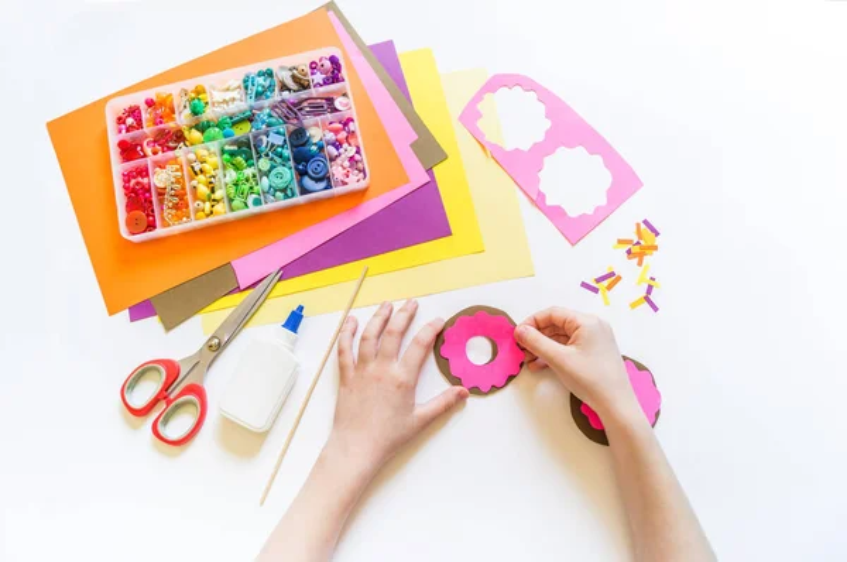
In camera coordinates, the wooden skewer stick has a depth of 708 millimeters.
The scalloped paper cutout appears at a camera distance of 771 millimeters.
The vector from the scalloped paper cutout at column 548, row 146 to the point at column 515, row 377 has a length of 241 millimeters.
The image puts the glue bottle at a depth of 696 millimeters.
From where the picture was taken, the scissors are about 709 millimeters away.
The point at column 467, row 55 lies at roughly 796 millimeters from the camera.
